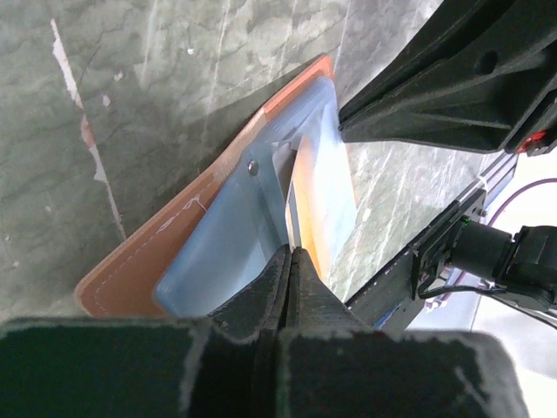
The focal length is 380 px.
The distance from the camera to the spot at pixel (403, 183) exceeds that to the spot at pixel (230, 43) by 0.163 m.
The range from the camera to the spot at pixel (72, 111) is 0.122 m.
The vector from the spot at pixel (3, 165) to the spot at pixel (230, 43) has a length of 0.090 m.
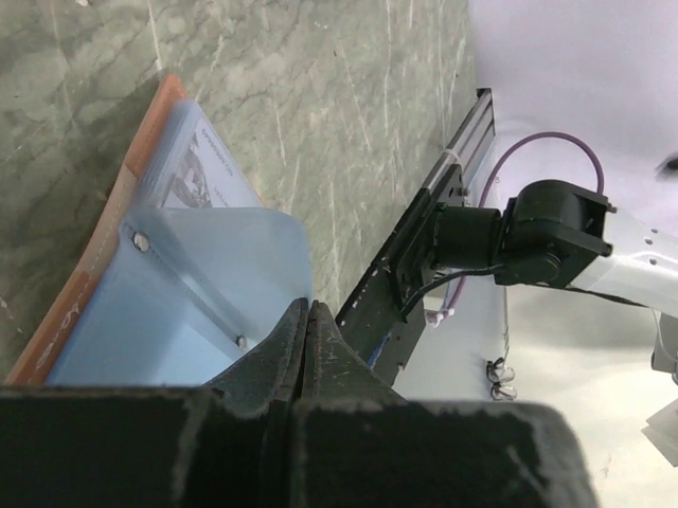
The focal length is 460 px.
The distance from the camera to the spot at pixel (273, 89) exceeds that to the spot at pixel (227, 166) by 0.045 m.
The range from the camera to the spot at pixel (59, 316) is 0.145 m.
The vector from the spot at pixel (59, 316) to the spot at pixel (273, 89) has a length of 0.161 m.
